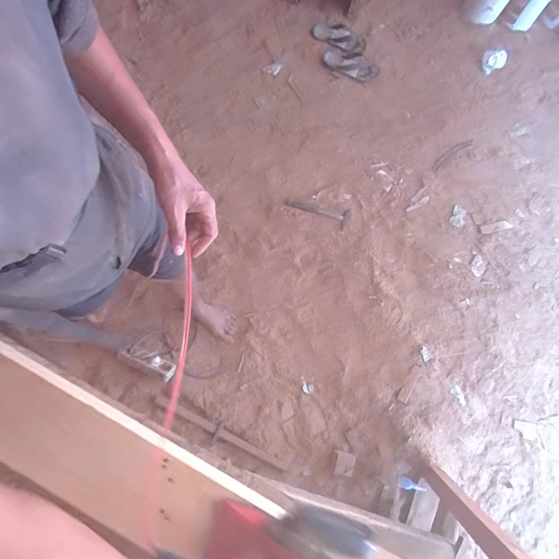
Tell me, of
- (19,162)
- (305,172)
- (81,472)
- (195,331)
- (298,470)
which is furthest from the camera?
(305,172)

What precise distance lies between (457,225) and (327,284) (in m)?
0.591

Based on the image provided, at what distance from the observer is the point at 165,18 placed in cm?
148.3

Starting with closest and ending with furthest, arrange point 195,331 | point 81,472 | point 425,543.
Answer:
point 81,472 < point 425,543 < point 195,331

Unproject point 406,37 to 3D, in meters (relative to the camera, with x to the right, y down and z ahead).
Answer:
(0.552, -1.057, 1.447)

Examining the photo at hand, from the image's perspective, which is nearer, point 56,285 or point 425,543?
point 56,285

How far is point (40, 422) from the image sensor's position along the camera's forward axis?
44.4 centimetres

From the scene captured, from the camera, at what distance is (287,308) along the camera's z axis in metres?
1.272

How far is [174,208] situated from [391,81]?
1439 mm

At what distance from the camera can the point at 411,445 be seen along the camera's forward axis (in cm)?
114.5

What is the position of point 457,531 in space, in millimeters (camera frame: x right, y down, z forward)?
(504, 712, 937)

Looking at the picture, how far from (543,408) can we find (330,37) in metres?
1.721

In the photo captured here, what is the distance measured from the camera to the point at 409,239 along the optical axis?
51.93 inches

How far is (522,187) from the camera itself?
1378 millimetres

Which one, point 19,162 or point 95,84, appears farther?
point 95,84

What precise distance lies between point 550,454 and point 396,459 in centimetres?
54.7

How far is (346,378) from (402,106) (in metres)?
1.178

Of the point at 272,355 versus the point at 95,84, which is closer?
the point at 95,84

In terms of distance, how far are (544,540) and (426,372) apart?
2.082ft

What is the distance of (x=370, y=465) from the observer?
112.4 cm

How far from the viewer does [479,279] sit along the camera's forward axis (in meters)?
1.290

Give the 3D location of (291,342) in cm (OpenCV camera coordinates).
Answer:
(4.4, 23.9, 125.7)

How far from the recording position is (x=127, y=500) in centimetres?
42.7
